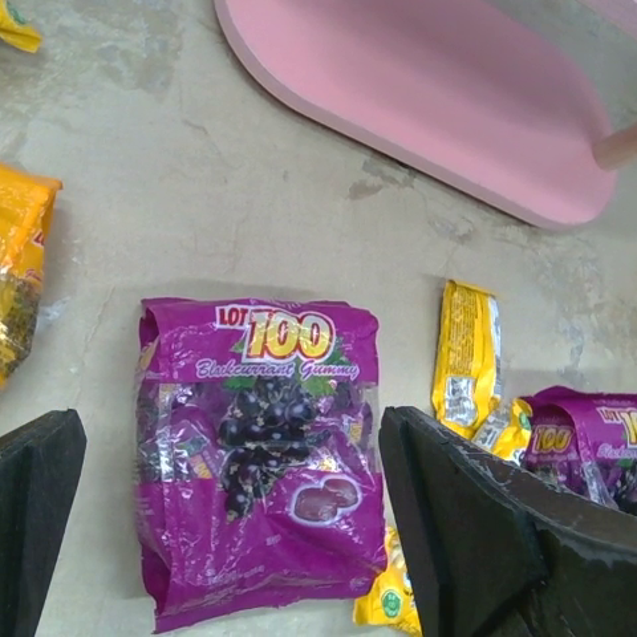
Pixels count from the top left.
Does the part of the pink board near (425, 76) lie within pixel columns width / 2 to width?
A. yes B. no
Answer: A. yes
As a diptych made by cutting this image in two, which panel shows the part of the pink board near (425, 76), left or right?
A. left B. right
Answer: B. right
